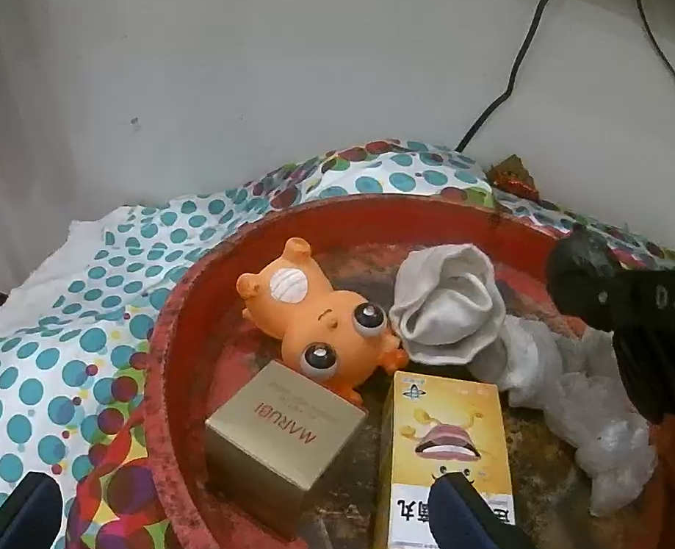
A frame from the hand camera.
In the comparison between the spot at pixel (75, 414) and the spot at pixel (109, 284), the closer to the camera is the spot at pixel (75, 414).
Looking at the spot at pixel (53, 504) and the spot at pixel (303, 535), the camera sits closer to the spot at pixel (53, 504).
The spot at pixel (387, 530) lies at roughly 13 cm from the camera.
